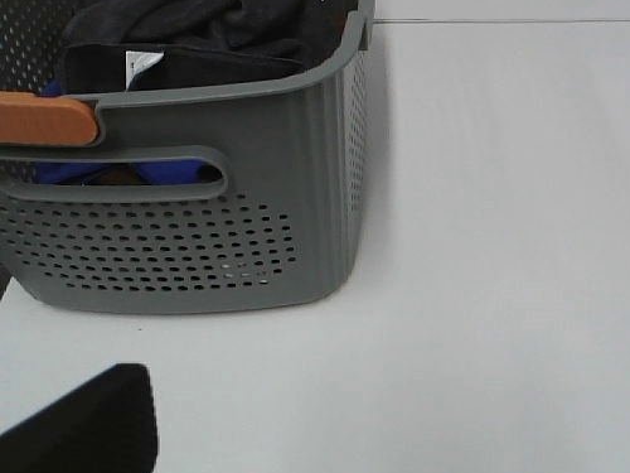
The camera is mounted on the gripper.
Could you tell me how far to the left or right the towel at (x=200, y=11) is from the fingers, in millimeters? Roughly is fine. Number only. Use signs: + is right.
-148
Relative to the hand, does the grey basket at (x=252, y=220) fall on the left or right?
left
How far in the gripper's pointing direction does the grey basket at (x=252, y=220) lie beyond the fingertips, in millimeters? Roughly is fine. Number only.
243
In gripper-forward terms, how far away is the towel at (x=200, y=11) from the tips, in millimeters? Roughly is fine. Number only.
414
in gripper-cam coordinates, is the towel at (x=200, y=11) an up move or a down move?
up
